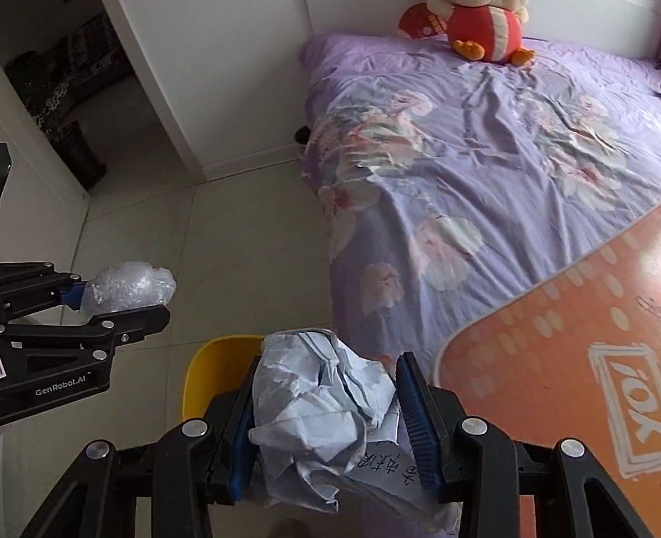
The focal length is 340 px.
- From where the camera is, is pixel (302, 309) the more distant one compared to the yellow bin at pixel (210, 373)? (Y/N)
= Y
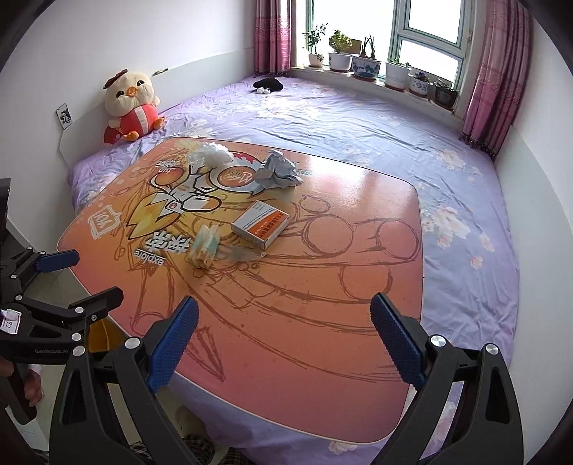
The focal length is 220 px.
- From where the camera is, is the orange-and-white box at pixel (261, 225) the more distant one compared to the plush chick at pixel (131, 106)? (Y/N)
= N
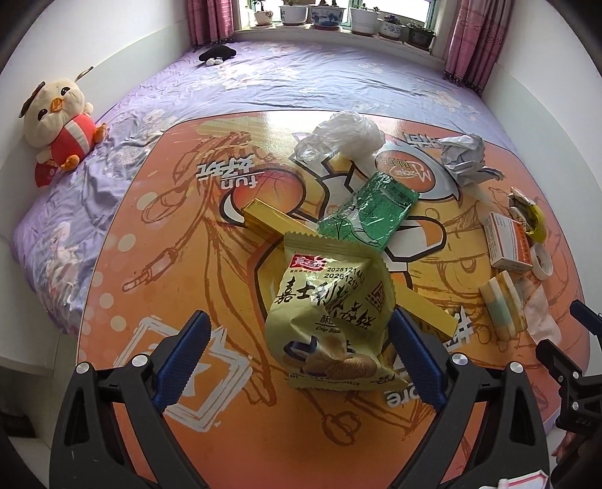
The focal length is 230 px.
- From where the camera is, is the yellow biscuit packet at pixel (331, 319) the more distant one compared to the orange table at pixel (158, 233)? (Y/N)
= N
